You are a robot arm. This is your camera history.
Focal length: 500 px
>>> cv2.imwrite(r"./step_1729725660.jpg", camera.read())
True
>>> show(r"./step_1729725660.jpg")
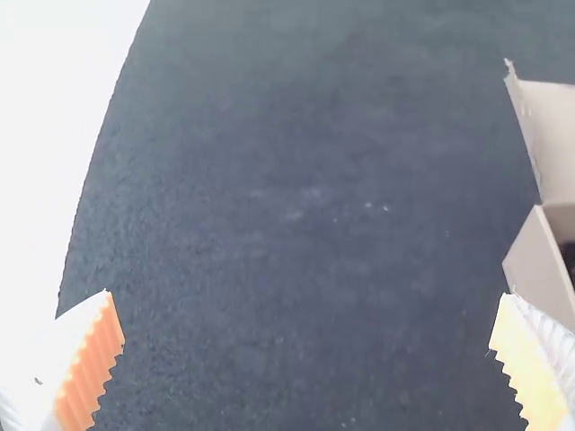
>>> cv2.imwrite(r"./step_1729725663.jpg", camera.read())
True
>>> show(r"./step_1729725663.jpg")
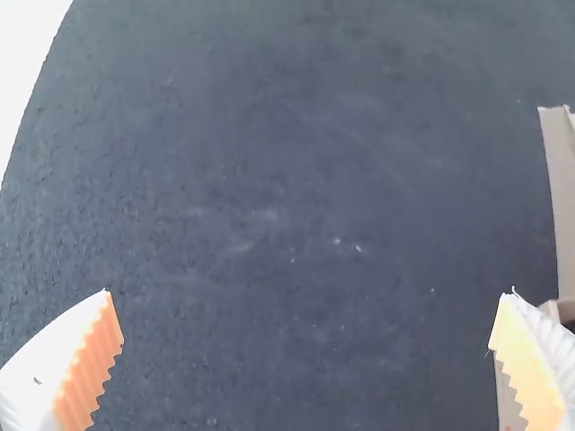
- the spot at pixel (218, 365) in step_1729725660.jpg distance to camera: 363 millimeters
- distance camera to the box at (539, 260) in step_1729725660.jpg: 354 millimeters
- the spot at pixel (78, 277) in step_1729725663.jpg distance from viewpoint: 326 millimeters
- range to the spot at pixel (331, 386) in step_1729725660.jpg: 357 millimeters
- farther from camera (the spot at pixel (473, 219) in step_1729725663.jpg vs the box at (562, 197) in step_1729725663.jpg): the spot at pixel (473, 219) in step_1729725663.jpg
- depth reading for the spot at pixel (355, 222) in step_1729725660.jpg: 450 millimeters
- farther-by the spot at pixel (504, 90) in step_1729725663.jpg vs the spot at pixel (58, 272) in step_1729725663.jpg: 137 millimeters
